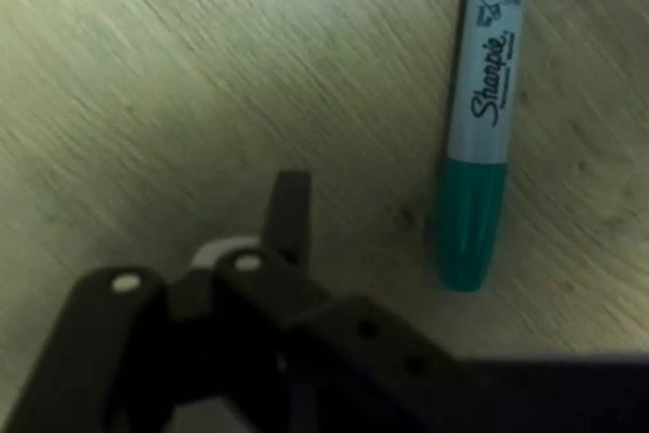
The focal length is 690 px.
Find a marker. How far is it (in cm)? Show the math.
Position in the image: (482, 100)
Opposite edges: (450, 96), (513, 105)
Span in the image = sqrt((513 - 450)**2 + (105 - 96)**2) = 64 px
Actual span ~ 2.2 cm
Distance from the camera = focal length * actual span / span in the image = 690 * 2.2 / 64 = 23.7 cm
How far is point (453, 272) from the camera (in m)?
0.25
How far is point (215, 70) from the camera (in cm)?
24.6
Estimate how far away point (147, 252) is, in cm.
26.0
